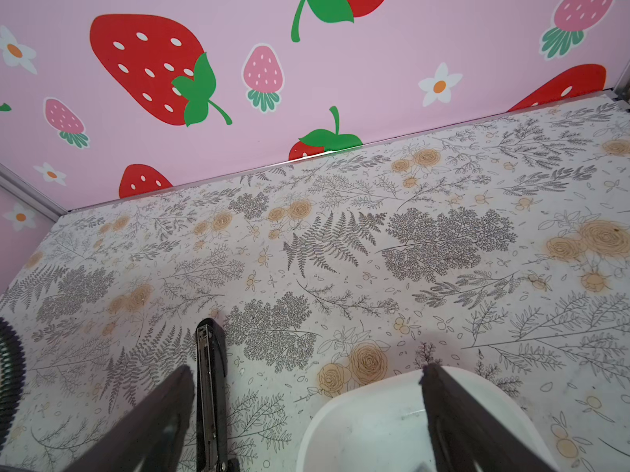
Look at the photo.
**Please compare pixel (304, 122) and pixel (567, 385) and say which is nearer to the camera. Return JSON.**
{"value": "pixel (567, 385)"}

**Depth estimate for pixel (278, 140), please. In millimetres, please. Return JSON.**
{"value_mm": 513}

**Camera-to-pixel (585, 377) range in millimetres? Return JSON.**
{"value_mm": 233}

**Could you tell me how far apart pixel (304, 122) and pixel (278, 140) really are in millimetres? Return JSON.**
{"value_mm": 66}

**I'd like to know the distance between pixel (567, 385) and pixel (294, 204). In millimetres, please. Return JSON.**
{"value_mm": 367}

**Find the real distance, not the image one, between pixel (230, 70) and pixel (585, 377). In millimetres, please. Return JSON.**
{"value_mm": 551}

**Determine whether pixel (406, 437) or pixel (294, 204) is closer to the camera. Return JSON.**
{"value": "pixel (406, 437)"}

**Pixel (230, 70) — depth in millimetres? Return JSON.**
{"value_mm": 421}

